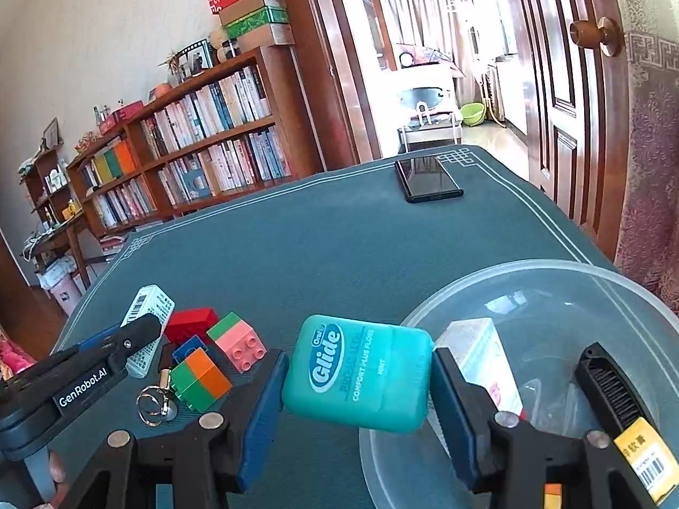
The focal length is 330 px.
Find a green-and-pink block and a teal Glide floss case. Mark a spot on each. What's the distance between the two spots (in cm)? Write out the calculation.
Green-and-pink block: at (238, 343), depth ≈ 24.7 cm
Teal Glide floss case: at (356, 373), depth ≈ 10.6 cm
Difference in the image plane ≈ 9.7 cm
Depth difference = 24.7 - 10.6 = 14.1 cm
Total distance = sqrt(difference in the image plane^2 + depth difference^2) = sqrt(9.7^2 + 14.1^2) = 17.1 cm
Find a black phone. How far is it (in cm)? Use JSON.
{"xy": [428, 180], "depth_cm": 45.0}
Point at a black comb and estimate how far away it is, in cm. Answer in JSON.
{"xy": [613, 394], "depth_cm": 14.4}
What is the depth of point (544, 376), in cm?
18.5
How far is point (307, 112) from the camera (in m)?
1.173
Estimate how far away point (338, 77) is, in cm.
110.3
